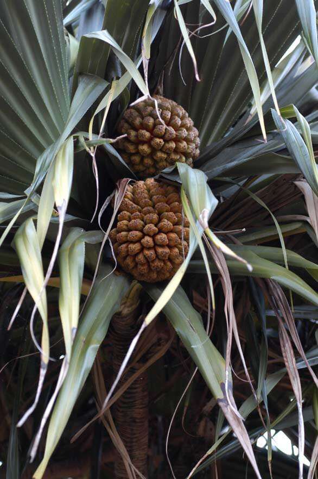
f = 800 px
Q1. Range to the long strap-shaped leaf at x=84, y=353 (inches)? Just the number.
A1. 52.7

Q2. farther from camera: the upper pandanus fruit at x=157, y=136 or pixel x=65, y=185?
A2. upper pandanus fruit at x=157, y=136

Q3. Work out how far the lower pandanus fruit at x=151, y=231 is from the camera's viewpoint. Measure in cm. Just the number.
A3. 152.4

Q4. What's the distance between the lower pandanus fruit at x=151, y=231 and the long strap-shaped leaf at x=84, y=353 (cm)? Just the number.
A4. 29.6

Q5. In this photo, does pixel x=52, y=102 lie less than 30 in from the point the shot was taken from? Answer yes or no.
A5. No

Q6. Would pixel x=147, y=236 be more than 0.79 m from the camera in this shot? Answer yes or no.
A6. Yes

